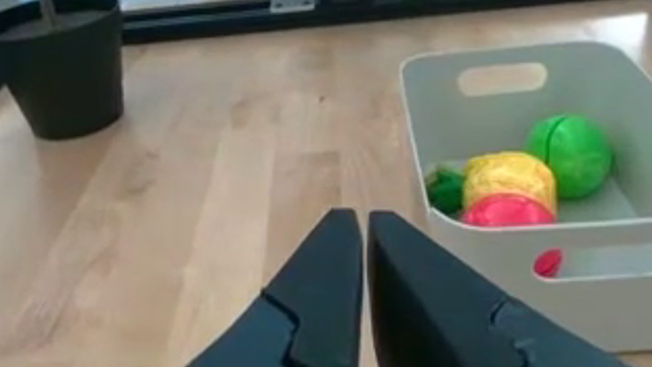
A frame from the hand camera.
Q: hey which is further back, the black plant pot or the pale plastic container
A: The black plant pot.
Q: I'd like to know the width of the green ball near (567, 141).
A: Around 1.5 inches.
